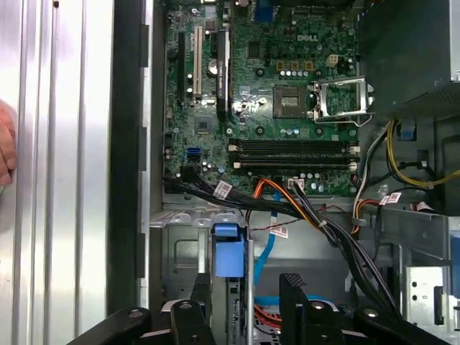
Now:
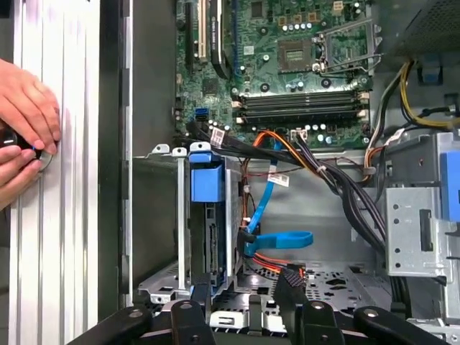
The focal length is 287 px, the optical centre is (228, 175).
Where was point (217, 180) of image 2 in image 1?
[243, 254]
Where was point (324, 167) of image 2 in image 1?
[325, 222]
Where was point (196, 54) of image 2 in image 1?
[190, 89]
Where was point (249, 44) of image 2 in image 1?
[245, 84]
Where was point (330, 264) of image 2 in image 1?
hidden
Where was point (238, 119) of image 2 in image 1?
[235, 164]
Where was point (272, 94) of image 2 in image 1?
[267, 138]
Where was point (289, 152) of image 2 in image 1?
[290, 204]
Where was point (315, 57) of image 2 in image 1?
[309, 105]
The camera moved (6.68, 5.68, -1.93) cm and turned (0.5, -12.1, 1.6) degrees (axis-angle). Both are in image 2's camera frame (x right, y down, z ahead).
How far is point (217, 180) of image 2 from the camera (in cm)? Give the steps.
Same point in image 1: (243, 254)
Lens distortion: small
With the camera's turn undone = (243, 254) rotated by (-0.5, 12.1, -1.6) degrees = (308, 258)
Shift in x = 308 − 217 = 91 px
Pixels from centre = 308 − 228 = 80 px
Depth = (focal length × move right − pixels from centre × move ahead) ÷ shift = (287 × 6.68 − 80 × (-1.93)) ÷ 91 = (1917.16 − (-154.4)) ÷ 91 = 2071.56 ÷ 91 = 22.8 cm
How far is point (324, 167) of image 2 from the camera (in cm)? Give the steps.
Same point in image 1: (325, 222)
Lens distortion: small
With the camera's turn undone = (325, 222) rotated by (-0.5, 12.1, -1.6) degrees = (401, 226)
Shift in x = 401 − 324 = 77 px
Pixels from centre = 401 − 228 = 173 px
Depth = (focal length × move right − pixels from centre × move ahead) ÷ shift = (287 × 6.68 − 173 × (-1.93)) ÷ 77 = (1917.16 − (-333.89)) ÷ 77 = 2251.05 ÷ 77 = 29.2 cm
